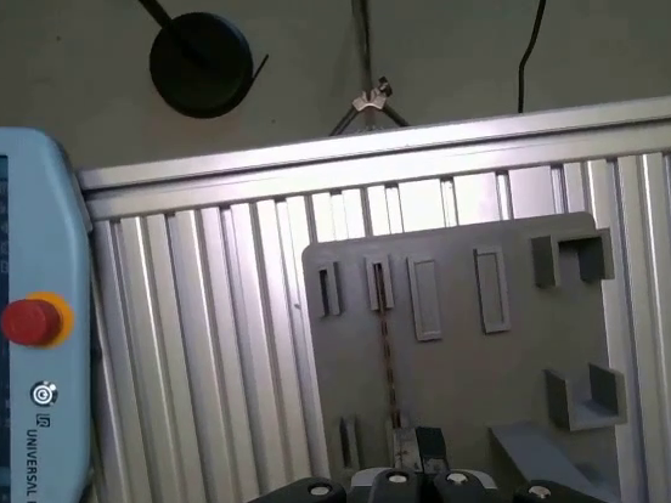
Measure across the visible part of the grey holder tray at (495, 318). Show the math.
True span: about 20.4 cm
Opposite edges: (318, 380), (605, 351)
Span in the image = sqrt((605 - 318)^2 + (380 - 351)^2) = 288 px
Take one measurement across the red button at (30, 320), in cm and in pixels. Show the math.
True span: about 2.8 cm
Opposite edges: (30, 300), (30, 345)
Span in the image = 345 - 300 = 45 px
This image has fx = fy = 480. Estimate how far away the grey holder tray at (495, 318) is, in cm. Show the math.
Distance from the camera = focal length * true span / span in the image = 480 * 20.4 / 288 = 34.0 cm
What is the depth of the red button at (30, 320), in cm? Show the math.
Distance from the camera = focal length * true span / span in the image = 480 * 2.8 / 45 = 29.9 cm
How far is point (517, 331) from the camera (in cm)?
33.7
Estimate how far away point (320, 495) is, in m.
0.110
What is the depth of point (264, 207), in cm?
34.0
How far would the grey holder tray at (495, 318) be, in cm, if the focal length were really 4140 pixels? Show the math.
Distance from the camera = focal length * true span / span in the image = 4140 * 20.4 / 288 = 293.2 cm
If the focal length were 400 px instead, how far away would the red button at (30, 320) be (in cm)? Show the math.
Distance from the camera = focal length * true span / span in the image = 400 * 2.8 / 45 = 24.9 cm
